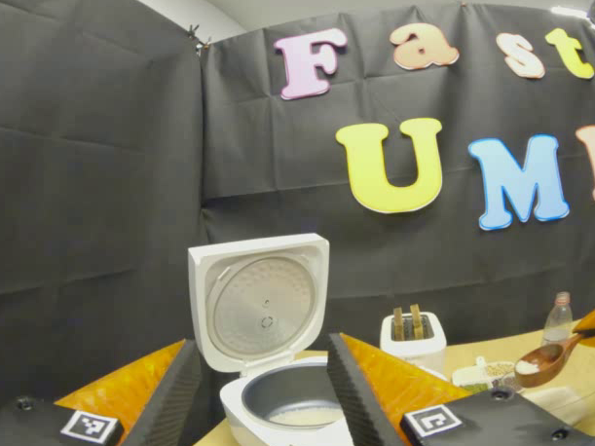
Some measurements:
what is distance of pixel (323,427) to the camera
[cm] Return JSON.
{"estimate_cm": 35.0}
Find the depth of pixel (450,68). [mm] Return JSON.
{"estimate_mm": 919}
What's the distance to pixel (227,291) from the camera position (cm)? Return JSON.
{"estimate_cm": 49.3}
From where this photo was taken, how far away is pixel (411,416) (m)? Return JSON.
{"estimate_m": 0.074}
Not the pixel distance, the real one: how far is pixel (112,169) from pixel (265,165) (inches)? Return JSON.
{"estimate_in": 21.8}
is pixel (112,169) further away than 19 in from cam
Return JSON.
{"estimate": true}
